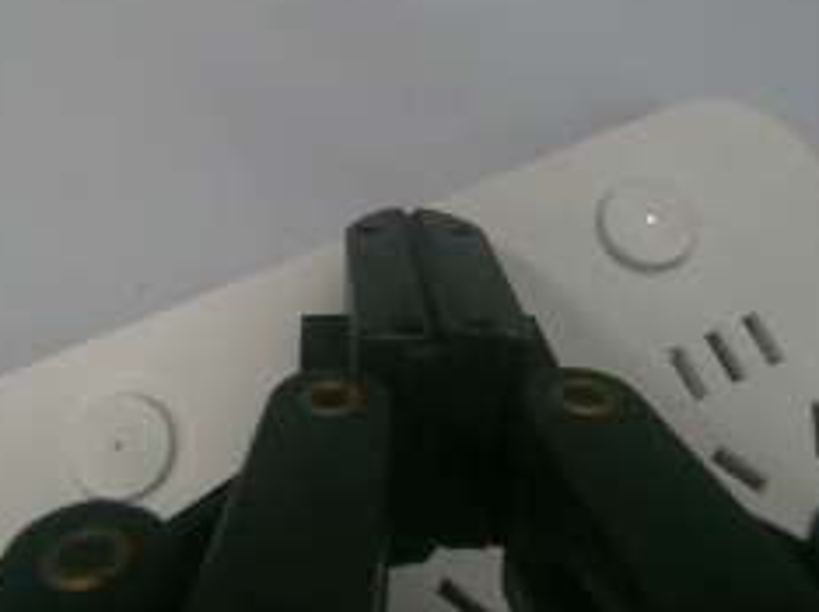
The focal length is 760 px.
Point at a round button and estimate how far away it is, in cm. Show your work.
Location: (649, 218)
Opposite edges: (600, 225), (698, 225)
Span in the image = 698 - 600 = 98 px
True span: about 1.5 cm
Distance = focal length * true span / span in the image = 760 * 1.5 / 98 = 11.6 cm
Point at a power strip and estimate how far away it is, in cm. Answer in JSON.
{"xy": [708, 285], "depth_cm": 11.2}
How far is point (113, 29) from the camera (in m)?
0.167
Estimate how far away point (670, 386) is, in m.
0.107
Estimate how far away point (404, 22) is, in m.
0.166
